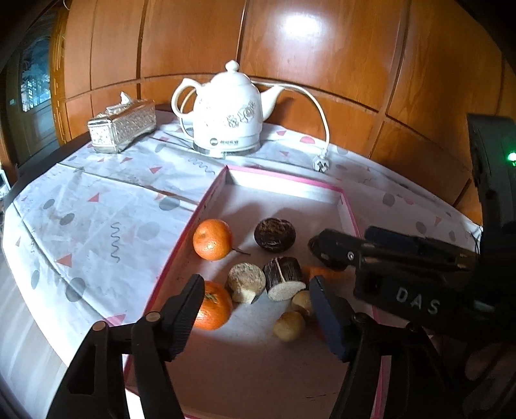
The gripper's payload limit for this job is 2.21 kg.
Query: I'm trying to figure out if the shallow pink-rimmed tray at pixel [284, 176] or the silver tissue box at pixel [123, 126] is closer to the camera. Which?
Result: the shallow pink-rimmed tray
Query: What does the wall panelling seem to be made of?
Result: The panelling seems to be made of polished wood.
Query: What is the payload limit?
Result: The payload limit is 2.21 kg.
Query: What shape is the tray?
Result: The tray is rectangular.
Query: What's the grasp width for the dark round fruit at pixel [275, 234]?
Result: 0.045 m
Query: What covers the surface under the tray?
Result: A white patterned cloth
